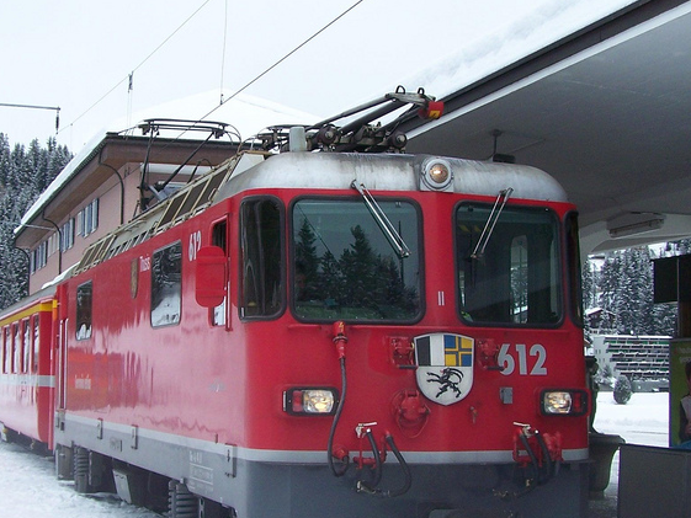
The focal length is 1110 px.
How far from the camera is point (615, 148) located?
37.1 ft

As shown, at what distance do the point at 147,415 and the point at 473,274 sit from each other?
141 inches

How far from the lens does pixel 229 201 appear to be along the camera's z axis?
302 inches

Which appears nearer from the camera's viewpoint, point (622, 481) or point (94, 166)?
point (622, 481)

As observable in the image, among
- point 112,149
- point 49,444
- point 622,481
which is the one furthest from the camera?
point 112,149

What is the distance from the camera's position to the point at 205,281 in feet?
23.9

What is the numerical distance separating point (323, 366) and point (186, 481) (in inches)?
76.6

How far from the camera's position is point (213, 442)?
768 cm

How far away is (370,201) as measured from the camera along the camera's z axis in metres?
7.34

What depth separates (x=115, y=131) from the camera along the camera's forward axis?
88.7 feet

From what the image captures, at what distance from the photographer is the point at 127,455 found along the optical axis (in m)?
10.3

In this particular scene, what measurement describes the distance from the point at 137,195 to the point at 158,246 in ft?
64.0

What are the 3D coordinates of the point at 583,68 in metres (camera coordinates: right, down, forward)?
(1.80, -1.44, 8.55)

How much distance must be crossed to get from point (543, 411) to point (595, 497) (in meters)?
7.80

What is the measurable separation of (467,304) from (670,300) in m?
6.41

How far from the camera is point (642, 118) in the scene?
10102 millimetres

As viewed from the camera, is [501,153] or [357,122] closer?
[357,122]

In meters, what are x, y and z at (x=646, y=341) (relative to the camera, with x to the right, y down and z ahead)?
(16.10, 4.45, 60.17)

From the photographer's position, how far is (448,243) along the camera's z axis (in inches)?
292

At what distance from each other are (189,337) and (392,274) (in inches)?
75.9

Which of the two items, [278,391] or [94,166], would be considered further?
[94,166]

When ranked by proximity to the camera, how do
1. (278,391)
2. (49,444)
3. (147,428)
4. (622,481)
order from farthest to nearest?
(49,444), (622,481), (147,428), (278,391)

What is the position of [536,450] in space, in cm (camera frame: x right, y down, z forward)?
(123, 124, 720)
